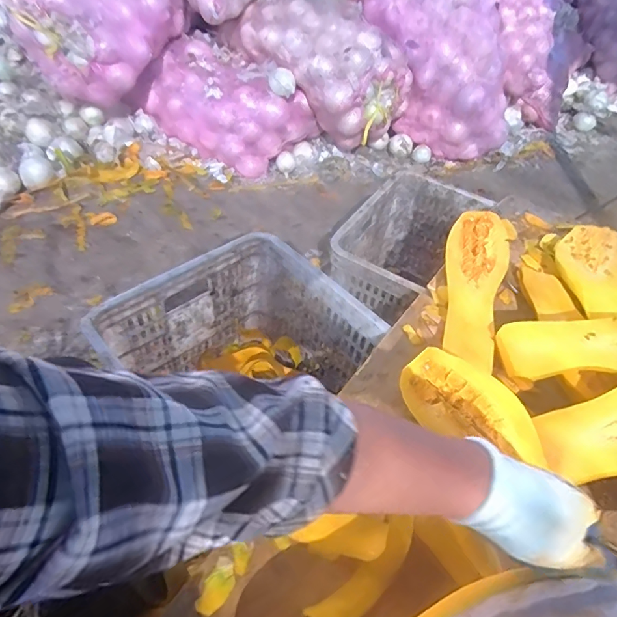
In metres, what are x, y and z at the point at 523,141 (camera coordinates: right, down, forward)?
(0.871, -0.676, 1.888)

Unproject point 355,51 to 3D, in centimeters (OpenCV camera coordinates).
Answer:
(14.1, -77.1, 139.6)

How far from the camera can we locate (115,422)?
0.191m

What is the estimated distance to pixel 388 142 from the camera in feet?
5.685

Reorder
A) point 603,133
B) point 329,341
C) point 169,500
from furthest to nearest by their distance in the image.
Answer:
1. point 603,133
2. point 329,341
3. point 169,500

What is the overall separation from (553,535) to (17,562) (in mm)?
322

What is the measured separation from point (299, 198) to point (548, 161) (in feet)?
3.392

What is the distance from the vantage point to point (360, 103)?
1.462m

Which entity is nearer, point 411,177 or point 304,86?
point 411,177

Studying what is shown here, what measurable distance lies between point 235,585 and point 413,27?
165.5 centimetres

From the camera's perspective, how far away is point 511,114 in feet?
6.464

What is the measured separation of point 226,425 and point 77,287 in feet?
3.574

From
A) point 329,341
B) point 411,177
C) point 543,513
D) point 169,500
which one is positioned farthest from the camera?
point 411,177

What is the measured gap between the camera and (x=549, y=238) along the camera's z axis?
36.02 inches

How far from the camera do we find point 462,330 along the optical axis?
67.1 cm

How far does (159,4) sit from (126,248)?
83.9 cm

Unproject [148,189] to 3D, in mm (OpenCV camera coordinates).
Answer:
(-502, -374, 1457)

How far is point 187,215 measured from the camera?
1.334 m

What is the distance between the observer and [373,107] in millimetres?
1504

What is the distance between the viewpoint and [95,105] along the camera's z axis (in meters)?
1.516

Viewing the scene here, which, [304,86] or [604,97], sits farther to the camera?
[604,97]

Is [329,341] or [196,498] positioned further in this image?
[329,341]

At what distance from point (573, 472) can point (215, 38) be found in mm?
1617
